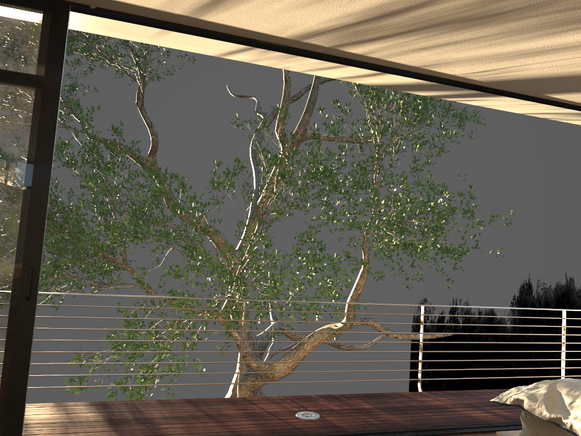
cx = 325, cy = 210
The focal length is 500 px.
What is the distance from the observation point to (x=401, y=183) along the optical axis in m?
7.20

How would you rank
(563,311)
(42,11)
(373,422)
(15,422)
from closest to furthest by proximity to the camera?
(15,422)
(42,11)
(373,422)
(563,311)

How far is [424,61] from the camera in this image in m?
3.20

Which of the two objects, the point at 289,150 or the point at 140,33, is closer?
the point at 140,33

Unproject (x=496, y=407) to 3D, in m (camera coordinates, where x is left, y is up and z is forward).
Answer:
(-1.41, -1.63, 4.14)

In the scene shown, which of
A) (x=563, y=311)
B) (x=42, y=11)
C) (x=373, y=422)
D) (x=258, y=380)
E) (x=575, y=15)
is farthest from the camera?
(x=258, y=380)

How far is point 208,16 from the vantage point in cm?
280

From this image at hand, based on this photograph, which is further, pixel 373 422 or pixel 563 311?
pixel 563 311

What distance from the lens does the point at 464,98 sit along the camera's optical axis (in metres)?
4.32

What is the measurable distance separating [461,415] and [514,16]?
115 inches

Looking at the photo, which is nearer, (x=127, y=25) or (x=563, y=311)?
(x=127, y=25)

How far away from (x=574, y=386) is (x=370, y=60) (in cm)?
226

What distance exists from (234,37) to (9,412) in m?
2.43

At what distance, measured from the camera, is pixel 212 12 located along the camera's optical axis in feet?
8.89

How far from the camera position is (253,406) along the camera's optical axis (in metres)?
3.75

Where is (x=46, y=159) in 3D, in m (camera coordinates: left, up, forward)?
(1.52, 0.28, 2.73)

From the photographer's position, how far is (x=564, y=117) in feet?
15.2

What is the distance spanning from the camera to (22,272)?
8.73 ft

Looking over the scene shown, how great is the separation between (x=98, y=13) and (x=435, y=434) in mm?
3401

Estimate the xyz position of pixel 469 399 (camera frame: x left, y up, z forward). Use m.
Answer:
(-1.24, -1.63, 4.32)

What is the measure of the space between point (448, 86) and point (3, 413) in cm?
353

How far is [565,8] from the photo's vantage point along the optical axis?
6.89ft

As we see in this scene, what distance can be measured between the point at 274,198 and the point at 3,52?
17.6 ft
